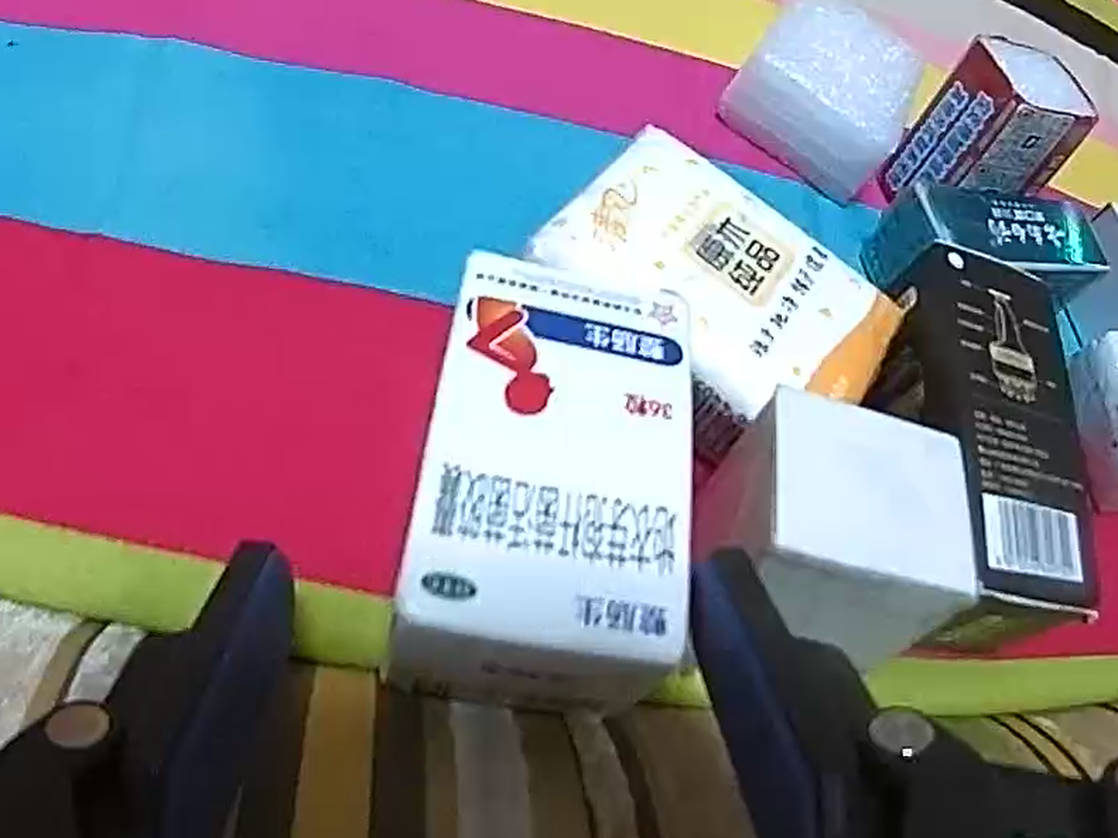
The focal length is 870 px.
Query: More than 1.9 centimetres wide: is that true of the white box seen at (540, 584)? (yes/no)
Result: yes
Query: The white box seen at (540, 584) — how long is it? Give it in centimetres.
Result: 6.8 centimetres
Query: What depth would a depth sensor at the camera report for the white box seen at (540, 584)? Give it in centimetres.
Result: 11.7 centimetres
